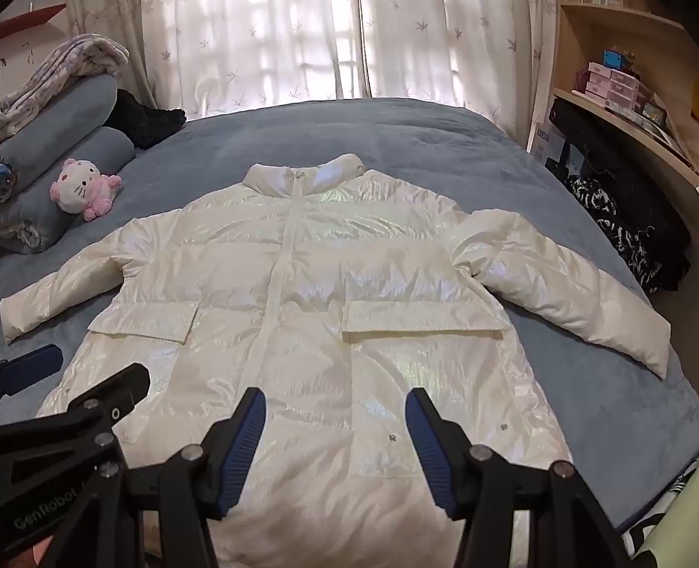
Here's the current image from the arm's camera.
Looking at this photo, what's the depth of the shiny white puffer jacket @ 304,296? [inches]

Its depth is about 13.8in.

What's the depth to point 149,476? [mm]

60mm or so.

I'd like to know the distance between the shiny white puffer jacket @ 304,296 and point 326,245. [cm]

approx 9.7cm

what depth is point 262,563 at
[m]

Depth: 0.126m.

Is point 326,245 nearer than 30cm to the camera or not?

no

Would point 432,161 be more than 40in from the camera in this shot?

no

